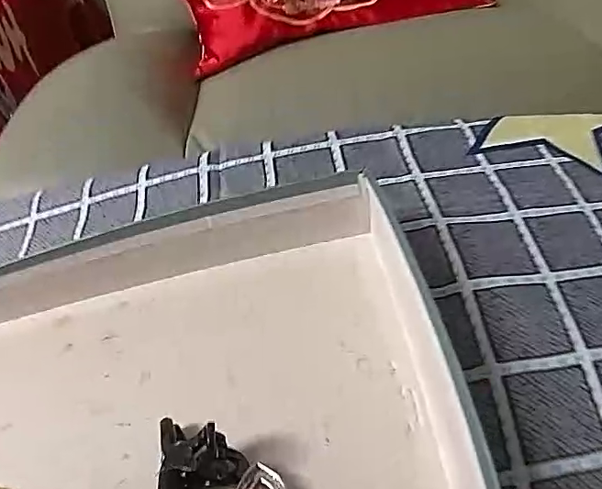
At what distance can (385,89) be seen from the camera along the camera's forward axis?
573 mm

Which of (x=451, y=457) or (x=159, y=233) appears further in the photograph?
(x=159, y=233)

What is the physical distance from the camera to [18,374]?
233mm

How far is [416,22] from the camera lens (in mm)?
677

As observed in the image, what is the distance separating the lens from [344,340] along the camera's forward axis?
0.220 m

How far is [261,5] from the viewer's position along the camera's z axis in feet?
2.323

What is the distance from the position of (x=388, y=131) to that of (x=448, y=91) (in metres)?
0.258

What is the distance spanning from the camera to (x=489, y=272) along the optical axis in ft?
0.779

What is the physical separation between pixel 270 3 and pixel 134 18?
39.7 cm

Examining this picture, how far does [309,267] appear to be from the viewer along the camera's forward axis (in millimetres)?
253

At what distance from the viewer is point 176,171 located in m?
0.340

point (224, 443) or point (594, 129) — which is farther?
point (594, 129)

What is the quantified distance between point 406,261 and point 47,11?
1.204 m

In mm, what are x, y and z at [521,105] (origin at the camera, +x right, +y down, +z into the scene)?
(223, -149, 533)

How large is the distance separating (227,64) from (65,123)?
23.1 cm

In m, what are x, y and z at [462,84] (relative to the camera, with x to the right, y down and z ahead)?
(0.168, -0.171, 0.558)

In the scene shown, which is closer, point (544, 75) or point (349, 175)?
point (349, 175)
